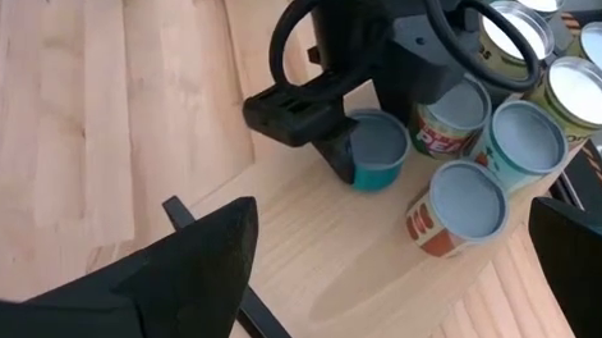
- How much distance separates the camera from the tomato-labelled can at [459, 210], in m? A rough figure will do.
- Roughly 0.31 meters.
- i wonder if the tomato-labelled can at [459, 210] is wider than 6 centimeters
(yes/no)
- yes
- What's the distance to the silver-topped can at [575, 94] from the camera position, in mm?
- 336 millimeters from the camera.
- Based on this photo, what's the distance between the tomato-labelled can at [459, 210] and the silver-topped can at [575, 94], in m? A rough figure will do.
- 0.14 meters
